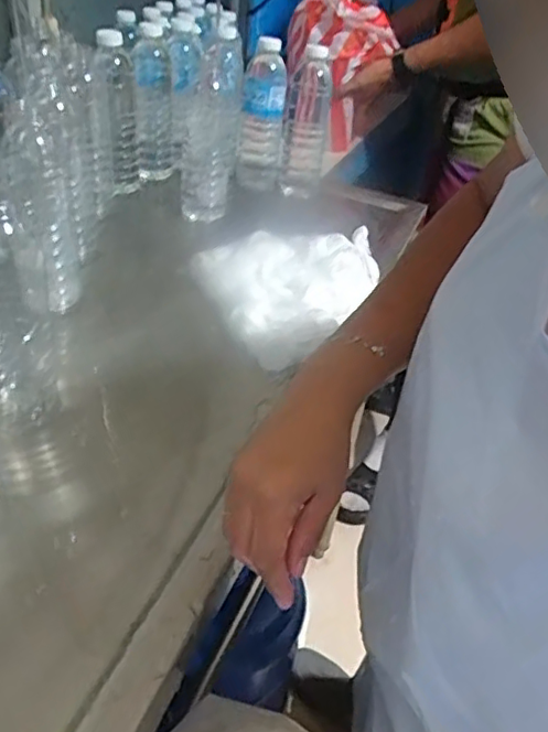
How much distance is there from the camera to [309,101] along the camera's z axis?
0.870 metres

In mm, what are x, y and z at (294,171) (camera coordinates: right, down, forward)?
(31, -286, 921)

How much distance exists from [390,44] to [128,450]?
96.8 centimetres

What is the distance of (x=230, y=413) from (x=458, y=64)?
0.933 meters

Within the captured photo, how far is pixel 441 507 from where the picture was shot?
0.295 m

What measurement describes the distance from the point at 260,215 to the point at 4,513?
60.4cm

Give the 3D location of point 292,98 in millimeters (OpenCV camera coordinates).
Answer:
(27, -389, 914)

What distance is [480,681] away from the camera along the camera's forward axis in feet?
0.879

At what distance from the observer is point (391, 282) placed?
18.04 inches

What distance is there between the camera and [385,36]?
1.144 meters

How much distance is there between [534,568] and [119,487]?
36.0 cm

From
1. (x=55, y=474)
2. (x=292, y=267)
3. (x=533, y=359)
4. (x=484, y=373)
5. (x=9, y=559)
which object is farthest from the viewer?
(x=292, y=267)

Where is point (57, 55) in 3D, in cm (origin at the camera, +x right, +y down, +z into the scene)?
(-25.9, -37.2, 75.6)

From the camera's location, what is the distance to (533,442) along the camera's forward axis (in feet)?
0.798

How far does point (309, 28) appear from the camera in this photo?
3.721 ft

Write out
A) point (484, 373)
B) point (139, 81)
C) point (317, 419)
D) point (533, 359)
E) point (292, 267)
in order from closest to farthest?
point (533, 359)
point (484, 373)
point (317, 419)
point (292, 267)
point (139, 81)

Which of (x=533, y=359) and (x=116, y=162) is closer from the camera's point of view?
(x=533, y=359)

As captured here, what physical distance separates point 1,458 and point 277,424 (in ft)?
0.837

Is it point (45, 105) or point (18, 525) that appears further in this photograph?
point (45, 105)

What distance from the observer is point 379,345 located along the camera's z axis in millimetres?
420

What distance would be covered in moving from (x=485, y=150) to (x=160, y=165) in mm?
685

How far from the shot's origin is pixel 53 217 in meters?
0.678

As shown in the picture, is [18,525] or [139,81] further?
[139,81]
